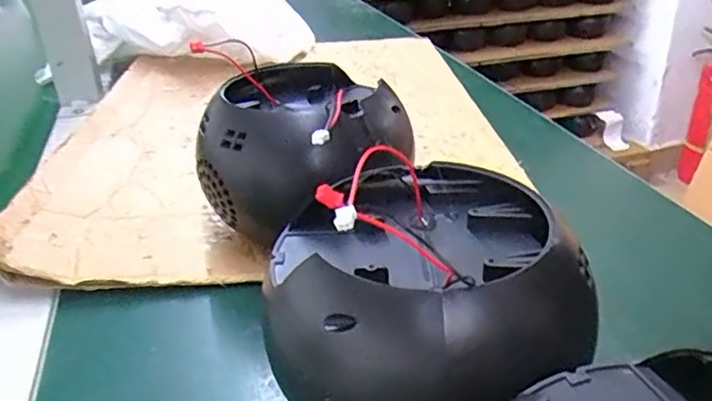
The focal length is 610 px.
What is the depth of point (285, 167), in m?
0.340
